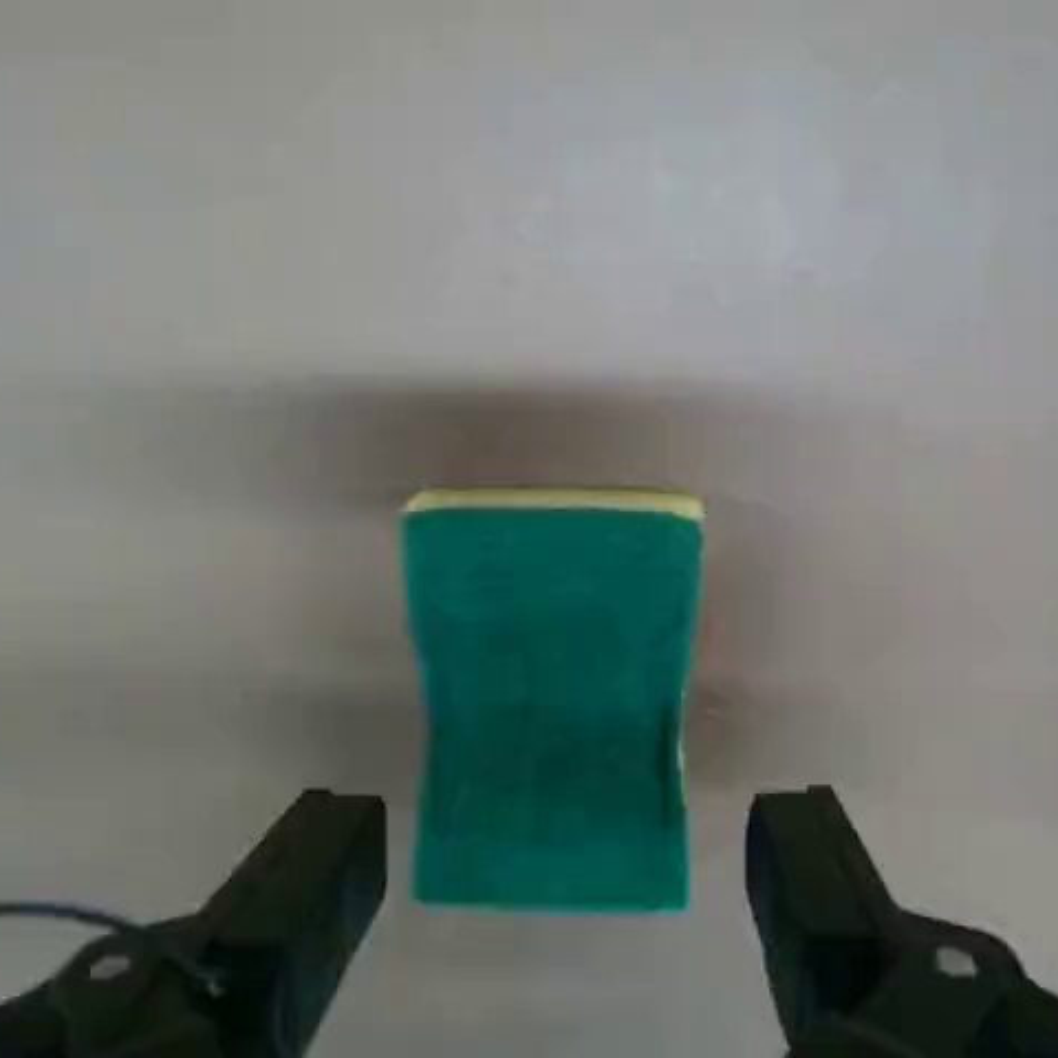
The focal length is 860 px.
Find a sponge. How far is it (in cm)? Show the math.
Pixel: (554, 600)
Edge pixels: (426, 699), (682, 699)
Size in pixels = 682 − 426 = 256 px
Real size ≈ 6.0 cm
Distance from the camera = focal length × real size / size in pixels = 860 × 6.0 / 256 = 20.2 cm
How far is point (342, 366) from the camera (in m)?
0.208
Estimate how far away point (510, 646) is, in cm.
19.6
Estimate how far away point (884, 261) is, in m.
0.205
